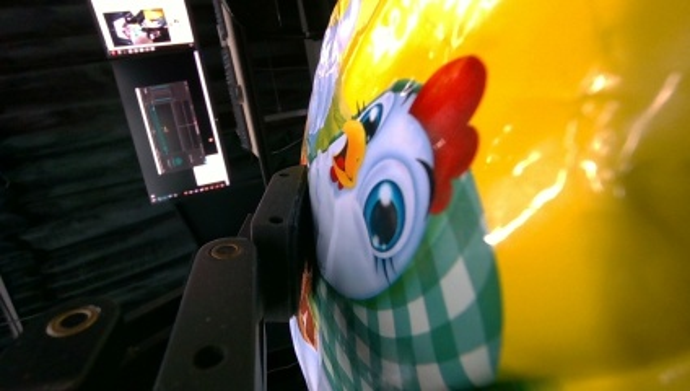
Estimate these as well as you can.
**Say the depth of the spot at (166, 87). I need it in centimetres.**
about 153.2 cm

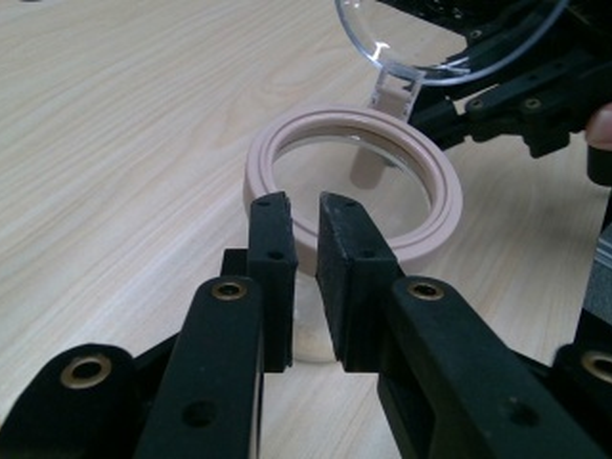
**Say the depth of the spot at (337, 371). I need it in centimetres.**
about 20.3 cm

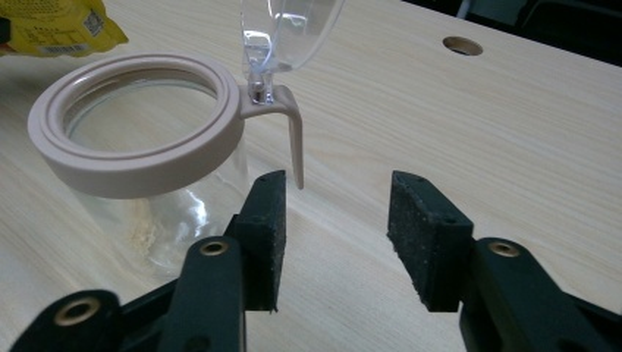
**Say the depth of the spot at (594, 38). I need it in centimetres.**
about 94.2 cm

